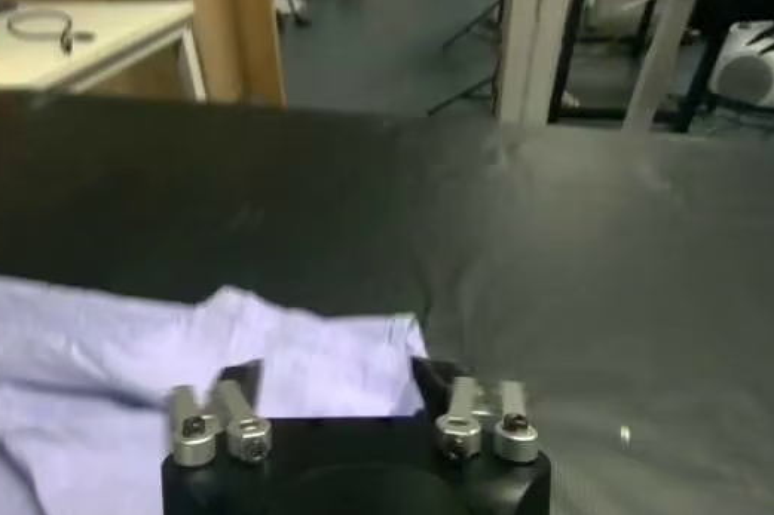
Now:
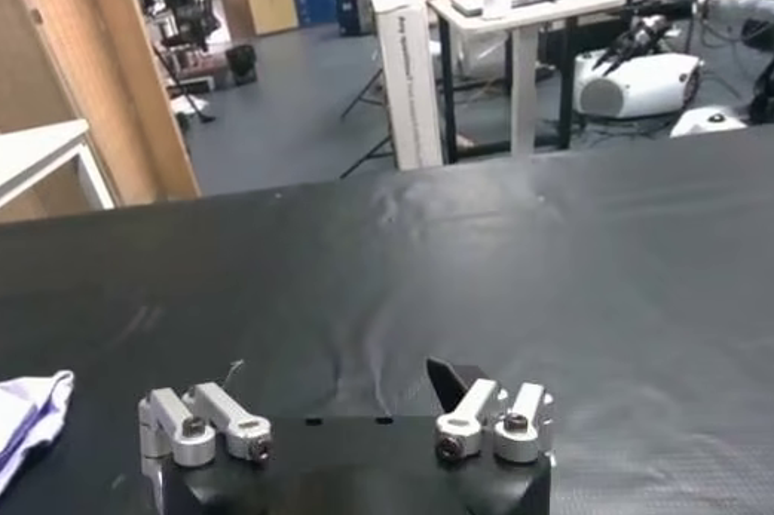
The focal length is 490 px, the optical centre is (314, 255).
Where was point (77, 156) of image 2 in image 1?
[180, 40]
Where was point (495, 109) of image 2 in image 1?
[613, 69]
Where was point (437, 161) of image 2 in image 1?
[541, 116]
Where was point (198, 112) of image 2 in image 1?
[294, 13]
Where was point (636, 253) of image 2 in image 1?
[759, 264]
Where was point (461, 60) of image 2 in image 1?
[590, 6]
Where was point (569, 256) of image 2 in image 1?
[683, 251]
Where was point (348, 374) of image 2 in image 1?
[435, 314]
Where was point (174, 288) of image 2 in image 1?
[275, 195]
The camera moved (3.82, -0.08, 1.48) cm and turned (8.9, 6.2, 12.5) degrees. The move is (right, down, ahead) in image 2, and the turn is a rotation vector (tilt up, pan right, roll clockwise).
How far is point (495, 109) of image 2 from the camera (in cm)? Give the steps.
Match in image 1: (613, 69)
Lens distortion: small
Without the rotation = (613, 69) rotated by (-8.9, -6.2, -12.5) degrees = (498, 111)
Shift in x = 498 − 495 = 3 px, too small to triangulate
Estimated depth ≈ 288.1 cm
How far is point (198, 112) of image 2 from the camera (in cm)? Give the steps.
Match in image 1: (294, 13)
Lens distortion: small
Without the rotation = (294, 13) rotated by (-8.9, -6.2, -12.5) degrees = (202, 113)
Shift in x = 202 − 198 = 4 px, too small to triangulate
Estimated depth ≈ 408.7 cm
